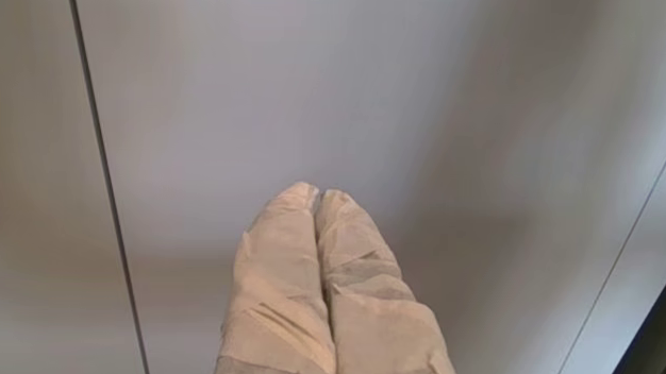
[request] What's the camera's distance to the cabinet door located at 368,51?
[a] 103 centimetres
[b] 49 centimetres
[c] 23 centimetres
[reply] [b] 49 centimetres
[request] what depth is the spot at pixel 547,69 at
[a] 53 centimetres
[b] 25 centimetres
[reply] [a] 53 centimetres
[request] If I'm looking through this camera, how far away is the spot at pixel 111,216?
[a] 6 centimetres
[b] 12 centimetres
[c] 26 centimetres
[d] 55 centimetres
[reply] [d] 55 centimetres
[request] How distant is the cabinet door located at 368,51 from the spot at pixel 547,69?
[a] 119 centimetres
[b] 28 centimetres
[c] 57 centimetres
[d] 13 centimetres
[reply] [d] 13 centimetres
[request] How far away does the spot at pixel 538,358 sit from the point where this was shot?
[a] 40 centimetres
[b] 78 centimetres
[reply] [b] 78 centimetres
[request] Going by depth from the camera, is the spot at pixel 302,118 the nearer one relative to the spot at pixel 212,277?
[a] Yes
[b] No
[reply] [a] Yes
